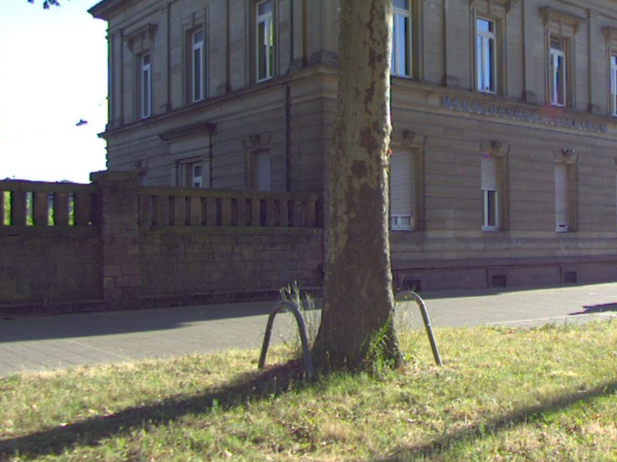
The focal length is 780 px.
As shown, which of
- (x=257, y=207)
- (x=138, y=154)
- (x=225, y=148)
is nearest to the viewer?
(x=257, y=207)

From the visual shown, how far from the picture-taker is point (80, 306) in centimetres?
1471

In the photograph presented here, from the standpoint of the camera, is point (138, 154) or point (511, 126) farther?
point (138, 154)

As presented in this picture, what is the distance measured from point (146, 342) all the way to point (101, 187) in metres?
5.26

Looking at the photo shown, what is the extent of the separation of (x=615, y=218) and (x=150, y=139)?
15.5 meters

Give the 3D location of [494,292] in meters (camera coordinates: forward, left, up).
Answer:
(19.15, -4.63, -1.47)

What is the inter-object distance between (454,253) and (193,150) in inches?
322

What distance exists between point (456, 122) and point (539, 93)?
4013 mm

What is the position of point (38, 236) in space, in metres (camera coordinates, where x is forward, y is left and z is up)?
(14.42, 4.85, -0.08)

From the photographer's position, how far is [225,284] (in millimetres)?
16675

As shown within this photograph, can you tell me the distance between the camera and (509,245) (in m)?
22.2

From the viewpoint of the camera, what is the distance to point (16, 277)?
14.2 meters

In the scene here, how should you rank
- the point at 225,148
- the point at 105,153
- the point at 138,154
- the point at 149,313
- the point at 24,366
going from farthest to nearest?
the point at 105,153, the point at 138,154, the point at 225,148, the point at 149,313, the point at 24,366

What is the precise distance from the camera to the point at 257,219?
17.4 metres

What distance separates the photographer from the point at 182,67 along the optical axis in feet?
79.0

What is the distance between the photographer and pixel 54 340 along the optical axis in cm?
1088

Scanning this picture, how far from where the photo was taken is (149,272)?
15.7 metres

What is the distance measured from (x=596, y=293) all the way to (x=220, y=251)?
937cm

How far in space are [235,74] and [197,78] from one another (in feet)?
10.0

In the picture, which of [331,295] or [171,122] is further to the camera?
[171,122]

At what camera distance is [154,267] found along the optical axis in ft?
51.6

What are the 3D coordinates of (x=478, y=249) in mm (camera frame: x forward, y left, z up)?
(21414, -4705, -501)

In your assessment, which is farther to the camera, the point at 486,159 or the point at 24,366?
the point at 486,159
